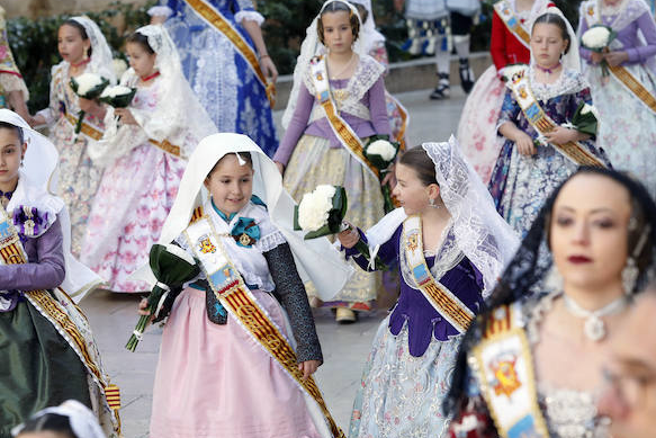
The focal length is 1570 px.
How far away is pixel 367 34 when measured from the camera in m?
9.11

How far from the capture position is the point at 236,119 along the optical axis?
1093 cm

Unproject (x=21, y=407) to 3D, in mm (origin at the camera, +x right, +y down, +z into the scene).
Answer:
(-1045, 642, 5326)

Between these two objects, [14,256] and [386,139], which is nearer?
[14,256]

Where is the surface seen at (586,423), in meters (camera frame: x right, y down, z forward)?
(0.52, 0.41, 3.16)

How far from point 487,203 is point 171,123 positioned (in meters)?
3.99

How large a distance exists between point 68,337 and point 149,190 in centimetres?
393

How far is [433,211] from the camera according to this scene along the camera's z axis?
18.3ft

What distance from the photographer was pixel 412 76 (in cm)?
1681

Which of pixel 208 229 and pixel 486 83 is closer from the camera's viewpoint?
pixel 208 229

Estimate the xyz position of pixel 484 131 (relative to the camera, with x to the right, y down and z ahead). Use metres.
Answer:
(1.02, -0.57, 10.31)

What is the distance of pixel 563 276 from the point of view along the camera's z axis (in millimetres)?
3251

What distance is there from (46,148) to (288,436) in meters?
1.41

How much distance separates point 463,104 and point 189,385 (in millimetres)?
10720

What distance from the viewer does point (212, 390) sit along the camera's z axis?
210 inches

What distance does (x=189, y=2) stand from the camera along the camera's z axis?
1093 centimetres

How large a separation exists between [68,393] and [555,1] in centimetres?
1399

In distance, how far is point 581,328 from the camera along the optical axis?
10.6 ft

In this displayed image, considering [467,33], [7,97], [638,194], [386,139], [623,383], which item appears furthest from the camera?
[467,33]

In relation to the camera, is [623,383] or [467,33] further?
[467,33]

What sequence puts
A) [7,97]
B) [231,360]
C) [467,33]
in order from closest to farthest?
[231,360], [7,97], [467,33]

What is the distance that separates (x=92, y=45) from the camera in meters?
9.78

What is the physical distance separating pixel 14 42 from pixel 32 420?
32.4 feet
